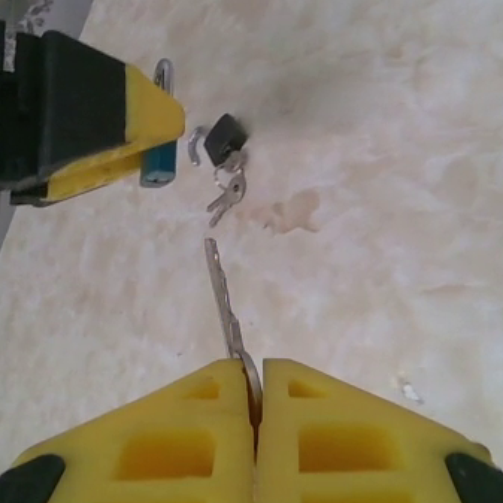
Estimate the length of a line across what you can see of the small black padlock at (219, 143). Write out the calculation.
True size ≈ 3.1 cm
Edge pixels: (209, 154), (239, 124)
Apparent size = sqrt((239 - 209)^2 + (154 - 124)^2) = 42 px
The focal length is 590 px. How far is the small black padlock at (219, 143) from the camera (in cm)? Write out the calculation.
Distance = focal length * true size / apparent size = 590 * 3.1 / 42 = 43.5 cm
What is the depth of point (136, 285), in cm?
46.0
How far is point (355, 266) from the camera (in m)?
0.30
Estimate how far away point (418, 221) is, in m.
0.29
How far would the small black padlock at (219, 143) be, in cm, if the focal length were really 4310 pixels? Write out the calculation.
Distance = focal length * true size / apparent size = 4310 * 3.1 / 42 = 318.1 cm
